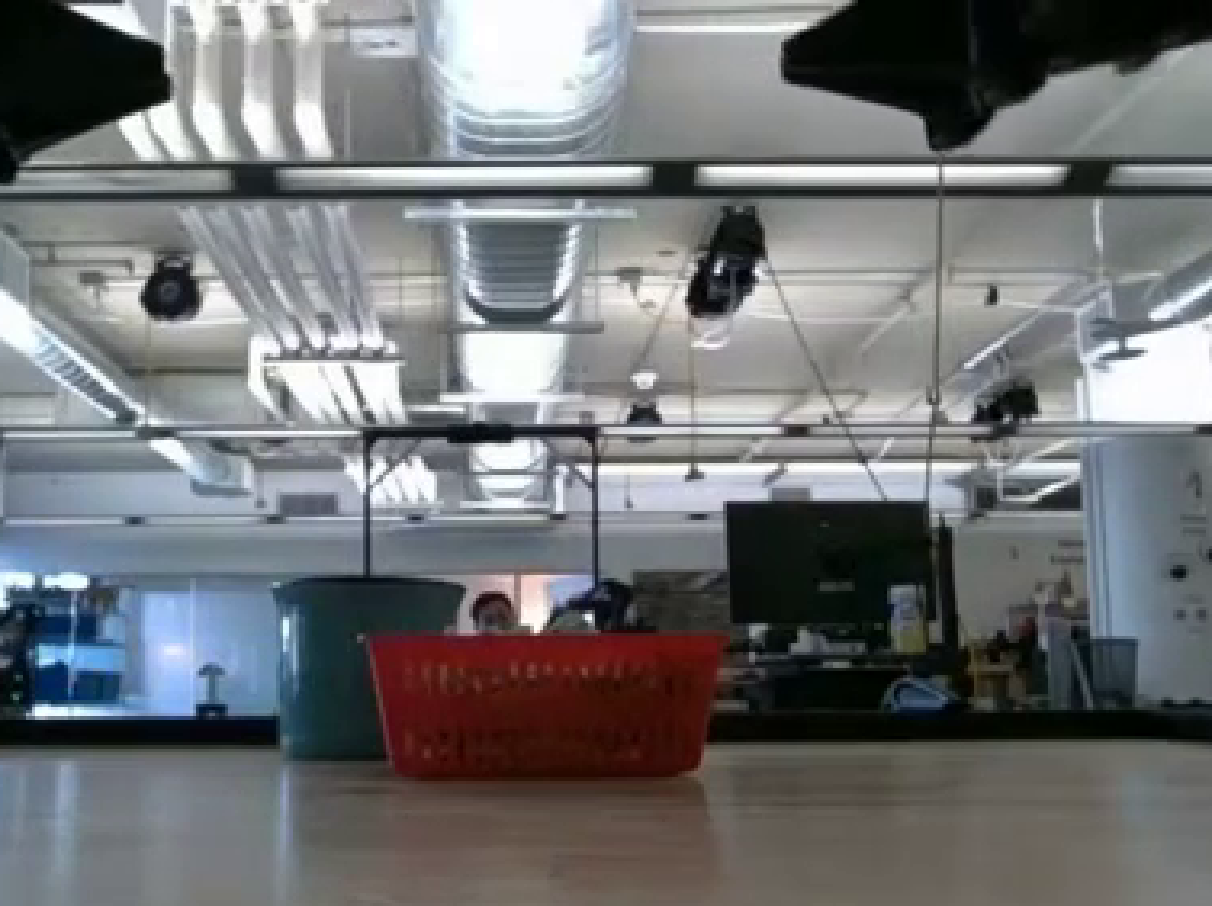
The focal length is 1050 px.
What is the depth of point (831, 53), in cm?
42.4
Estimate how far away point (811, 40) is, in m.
0.427
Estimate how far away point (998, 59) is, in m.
0.433
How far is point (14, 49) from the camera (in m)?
0.417
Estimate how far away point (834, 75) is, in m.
0.444
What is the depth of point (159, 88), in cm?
46.8
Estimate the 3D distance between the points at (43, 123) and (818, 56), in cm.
33.4
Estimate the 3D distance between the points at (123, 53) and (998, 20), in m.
0.343
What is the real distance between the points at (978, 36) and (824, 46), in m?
0.060
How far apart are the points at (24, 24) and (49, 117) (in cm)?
5.0
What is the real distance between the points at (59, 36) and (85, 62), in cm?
1.3
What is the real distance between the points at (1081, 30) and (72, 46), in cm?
39.7
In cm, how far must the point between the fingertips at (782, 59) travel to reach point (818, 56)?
1.9
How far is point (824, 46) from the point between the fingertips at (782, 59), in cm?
2.0
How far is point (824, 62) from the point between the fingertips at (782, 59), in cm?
2.2
